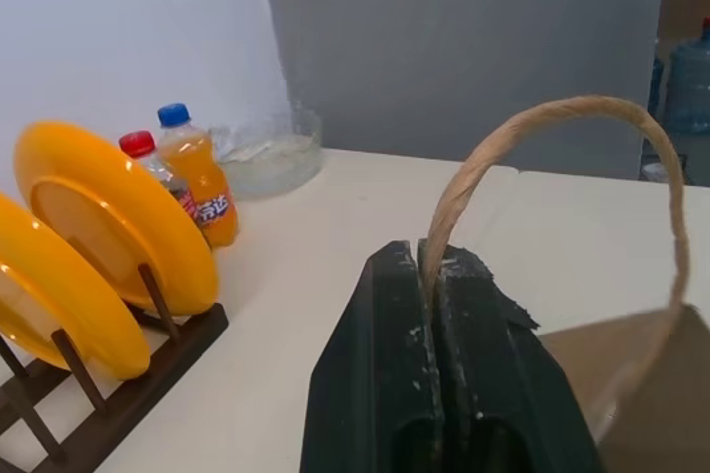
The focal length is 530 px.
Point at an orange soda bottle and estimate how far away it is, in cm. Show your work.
Position in the image: (183, 148)
Edge pixels: (163, 107), (236, 236)
Size in pixels = √((236 − 163)² + (236 − 107)²) = 148 px
True size ≈ 15.3 cm
Distance from the camera = focal length × true size / size in pixels = 530 × 15.3 / 148 = 54.8 cm
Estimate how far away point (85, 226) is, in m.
0.40
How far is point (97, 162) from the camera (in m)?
0.34
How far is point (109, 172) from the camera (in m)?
0.34
